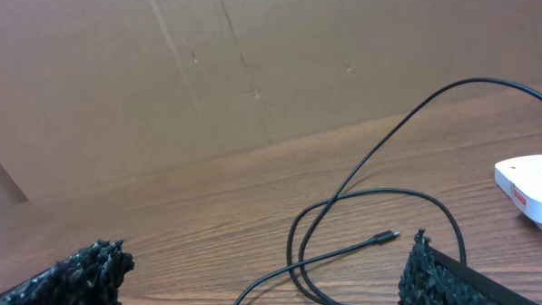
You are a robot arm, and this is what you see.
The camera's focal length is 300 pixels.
### Quick one: the surface at (376, 93) nearer the lens than the surface at (526, 282)? Return a boolean.
False

### Seen from the camera, which is farther off, the surface at (190, 298) or the surface at (386, 75)?
The surface at (386, 75).

### Depth ordering question: the surface at (149, 121) in front of the surface at (532, 44) relative to the camera? Return a boolean.
False

### How far away from the viewer does the surface at (36, 279) sit?
About 6.6 centimetres.

